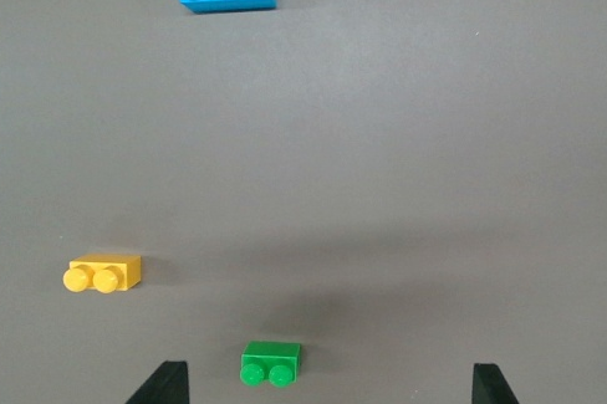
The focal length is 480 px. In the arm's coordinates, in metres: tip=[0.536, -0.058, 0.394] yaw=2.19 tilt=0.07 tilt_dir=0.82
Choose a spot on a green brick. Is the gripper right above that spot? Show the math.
Green brick: at (266, 361)
Where the gripper would land: (349, 191)
Offset right in the image ≈ -0.098 m
Offset up in the image ≈ -0.183 m
Image right, in the arm's axes = (cos(yaw), sin(yaw)) = (cos(2.19), sin(2.19)) = (-0.580, 0.814)
Image up, in the arm's axes = (-sin(yaw), cos(yaw)) = (-0.814, -0.580)
Move = offset right × image right + offset up × image up = -0.098 × (-0.580, 0.814) + (-0.183) × (-0.814, -0.580) = (0.206, 0.026) m
Goal = tip + move = (0.536, -0.058) + (0.206, 0.026) = (0.742, -0.032) m
Length of the move = √(0.206² + 0.026²) = 0.208 m
Lined up (within 0.02 m)? 0.208 ≥ 0.02, so no
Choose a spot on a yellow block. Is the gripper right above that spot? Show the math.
Yellow block: at (103, 272)
Where the gripper would land: (349, 191)
Offset right in the image ≈ -0.265 m
Offset up in the image ≈ -0.074 m
Image right, in the arm's axes = (cos(yaw), sin(yaw)) = (cos(2.19), sin(2.19)) = (-0.580, 0.814)
Image up, in the arm's axes = (-sin(yaw), cos(yaw)) = (-0.814, -0.580)
Move = offset right × image right + offset up × image up = -0.265 × (-0.580, 0.814) + (-0.074) × (-0.814, -0.580) = (0.214, -0.173) m
Goal = tip + move = (0.536, -0.058) + (0.214, -0.173) = (0.750, -0.231) m
Length of the move = √(0.214² + (-0.173)²) = 0.275 m
Lined up (within 0.02 m)? 0.275 ≥ 0.02, so no
